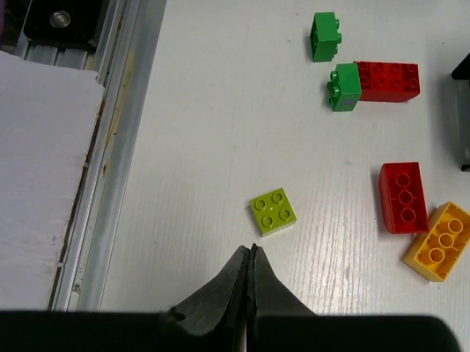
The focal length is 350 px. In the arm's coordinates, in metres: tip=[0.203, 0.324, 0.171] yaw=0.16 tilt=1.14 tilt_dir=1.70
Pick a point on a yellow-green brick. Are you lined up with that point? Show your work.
Yellow-green brick: pixel (271, 209)
Going straight down, the gripper lands at: (247, 279)
Gap right in the image ≈ 0.018 m
Gap up in the image ≈ 0.058 m
Image right, in the arm's axes = (cos(yaw), sin(yaw)) = (cos(0.16), sin(0.16)) = (0.987, 0.159)
Image up, in the arm's axes = (-sin(yaw), cos(yaw)) = (-0.159, 0.987)
Move = gap right · image right + gap up · image up = 0.018 · (0.987, 0.159) + 0.058 · (-0.159, 0.987) = (0.009, 0.060) m
Goal = tip + move = (0.203, 0.324) + (0.009, 0.060) = (0.212, 0.384) m
Distance to move = √(0.009² + 0.060²) = 0.061 m
Lined up (within 0.02 m)? 0.061 ≥ 0.02, so no
